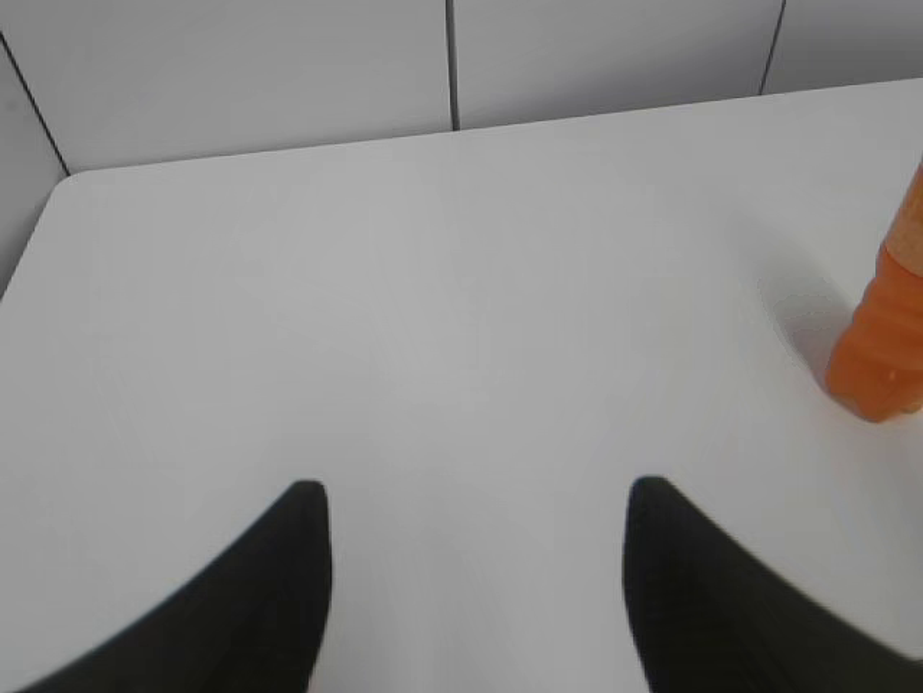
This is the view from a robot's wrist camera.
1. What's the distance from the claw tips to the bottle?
approximately 0.368 m
